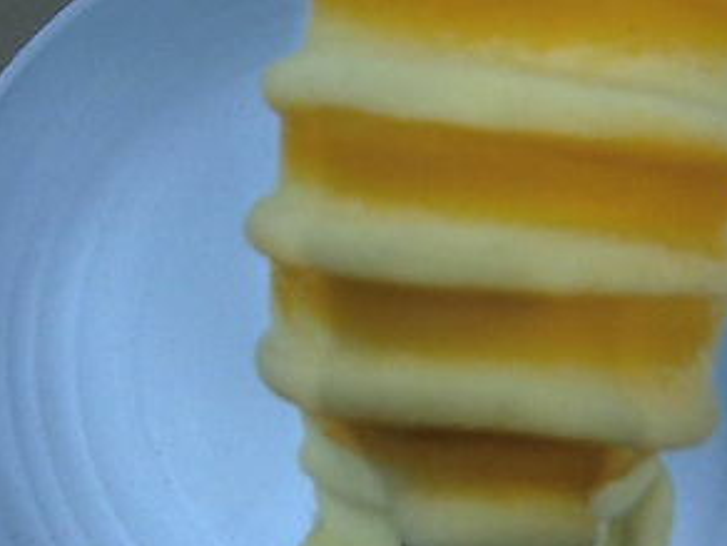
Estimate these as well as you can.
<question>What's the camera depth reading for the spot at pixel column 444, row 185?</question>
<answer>5.2 in</answer>
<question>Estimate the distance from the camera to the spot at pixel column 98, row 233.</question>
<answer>10.1 in</answer>
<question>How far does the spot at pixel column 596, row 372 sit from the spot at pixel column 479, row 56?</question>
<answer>1.5 in</answer>
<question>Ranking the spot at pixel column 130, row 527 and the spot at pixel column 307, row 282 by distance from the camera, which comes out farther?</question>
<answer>the spot at pixel column 130, row 527</answer>
